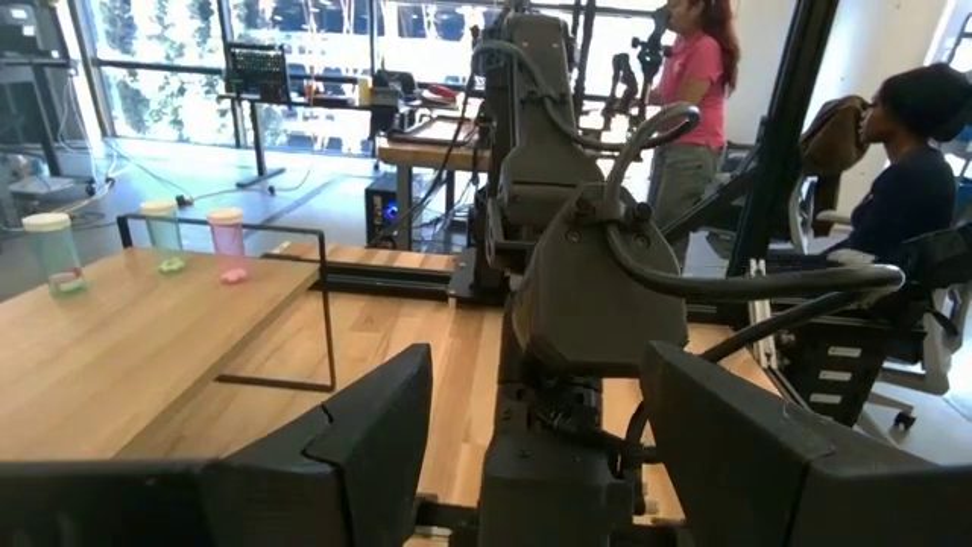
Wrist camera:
| the white cap at (49, 221) separation from fingertips | 43cm |
| tool tip to the pink bottle | 39cm |
